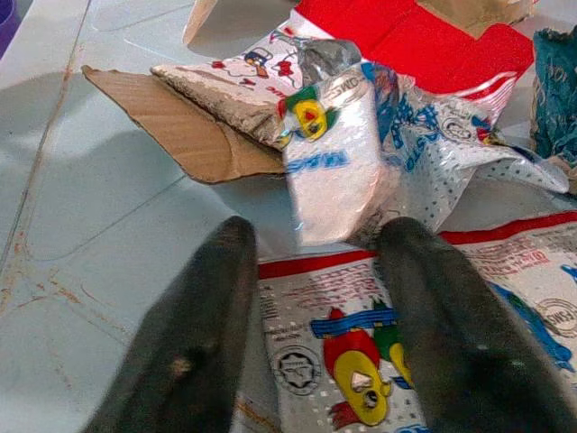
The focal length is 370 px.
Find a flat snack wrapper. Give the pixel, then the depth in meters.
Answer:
(379,348), 0.086 meters

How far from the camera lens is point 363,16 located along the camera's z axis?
0.588 feet

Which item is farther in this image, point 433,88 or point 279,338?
point 433,88

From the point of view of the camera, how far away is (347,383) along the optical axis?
0.271ft

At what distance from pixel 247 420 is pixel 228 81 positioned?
0.120 meters

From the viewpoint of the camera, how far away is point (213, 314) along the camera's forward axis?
6.8 centimetres

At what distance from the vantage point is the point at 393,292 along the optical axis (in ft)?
0.300

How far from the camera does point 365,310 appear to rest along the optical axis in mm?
92

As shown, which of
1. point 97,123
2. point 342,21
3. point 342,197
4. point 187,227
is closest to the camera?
point 342,197

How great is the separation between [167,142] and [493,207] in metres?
0.108

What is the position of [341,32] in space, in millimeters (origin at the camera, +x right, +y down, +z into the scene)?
(26, -86, 178)

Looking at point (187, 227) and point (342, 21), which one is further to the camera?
point (342, 21)

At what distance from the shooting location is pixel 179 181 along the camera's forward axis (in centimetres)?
12.5

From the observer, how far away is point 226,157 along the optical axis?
0.108 meters

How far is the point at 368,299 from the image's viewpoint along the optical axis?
0.094m

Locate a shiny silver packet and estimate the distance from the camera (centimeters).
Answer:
(338, 162), 8.9 centimeters

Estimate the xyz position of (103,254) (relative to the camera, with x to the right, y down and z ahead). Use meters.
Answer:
(-0.053, 0.013, 0.105)

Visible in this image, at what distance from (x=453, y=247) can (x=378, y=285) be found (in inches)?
0.88

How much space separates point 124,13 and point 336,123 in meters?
0.178
